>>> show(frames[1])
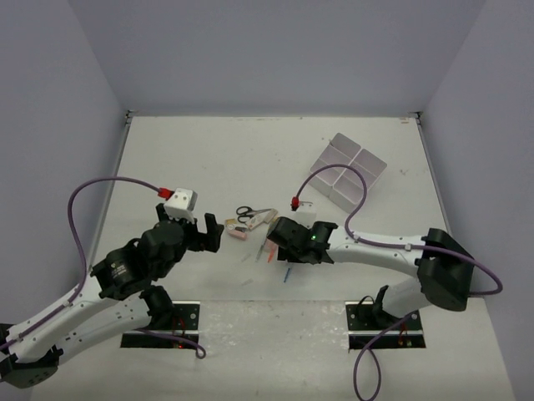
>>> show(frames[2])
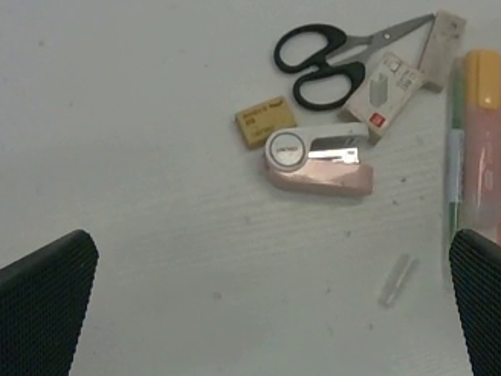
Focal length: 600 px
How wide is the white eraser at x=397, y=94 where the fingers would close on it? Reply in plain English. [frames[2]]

Around 29mm across.

